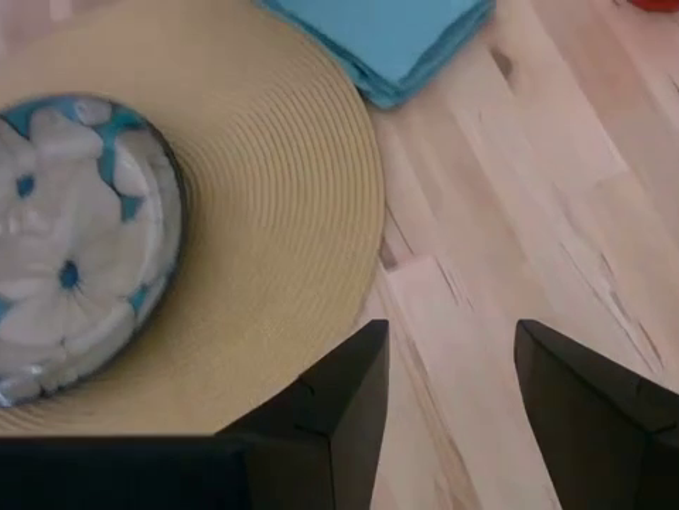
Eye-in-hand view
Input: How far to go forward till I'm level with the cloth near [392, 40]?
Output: 273 mm
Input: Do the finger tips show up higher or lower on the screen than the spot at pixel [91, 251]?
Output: lower
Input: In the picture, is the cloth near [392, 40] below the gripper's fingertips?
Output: no
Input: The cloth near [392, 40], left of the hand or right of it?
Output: left
